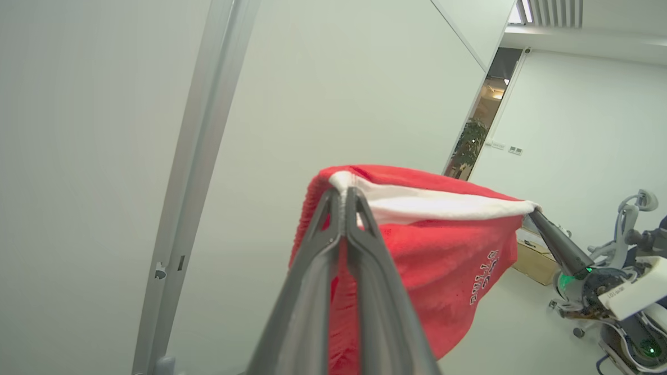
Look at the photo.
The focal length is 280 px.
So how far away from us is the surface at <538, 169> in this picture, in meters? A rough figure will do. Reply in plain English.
I'd estimate 3.3 m.

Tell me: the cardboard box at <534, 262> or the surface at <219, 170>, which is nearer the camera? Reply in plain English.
I'd say the surface at <219, 170>.

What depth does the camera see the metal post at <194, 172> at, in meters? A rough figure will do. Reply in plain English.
About 0.5 m from the camera.

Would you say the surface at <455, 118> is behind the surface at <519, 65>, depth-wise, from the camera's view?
No.

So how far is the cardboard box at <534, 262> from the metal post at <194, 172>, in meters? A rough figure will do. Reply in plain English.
It comes to 3.4 m.

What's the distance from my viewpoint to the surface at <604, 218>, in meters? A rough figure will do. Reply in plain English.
Roughly 2.8 m.

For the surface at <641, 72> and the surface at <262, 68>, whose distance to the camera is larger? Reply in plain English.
The farther one is the surface at <641, 72>.

